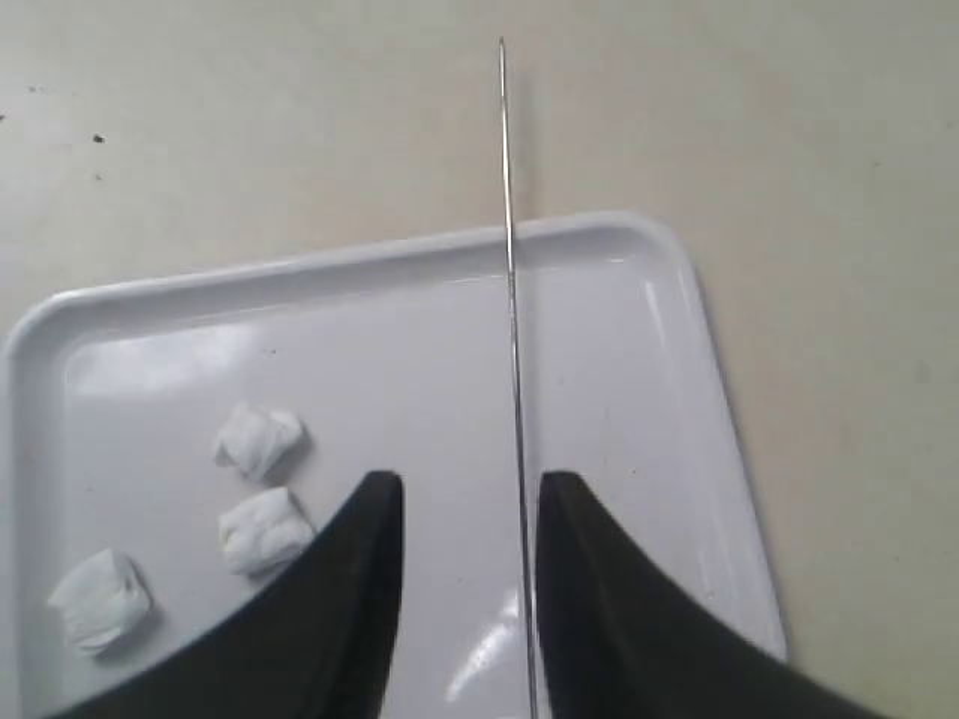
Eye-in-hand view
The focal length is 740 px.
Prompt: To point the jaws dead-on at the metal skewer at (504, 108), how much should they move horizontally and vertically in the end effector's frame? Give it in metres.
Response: 0.014 m right and 0.051 m up

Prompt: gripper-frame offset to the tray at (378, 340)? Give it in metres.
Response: 0.035 m left, 0.030 m down and 0.159 m forward

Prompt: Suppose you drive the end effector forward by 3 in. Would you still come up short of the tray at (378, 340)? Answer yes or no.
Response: yes

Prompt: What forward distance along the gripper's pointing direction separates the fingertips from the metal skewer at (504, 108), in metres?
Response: 0.210 m

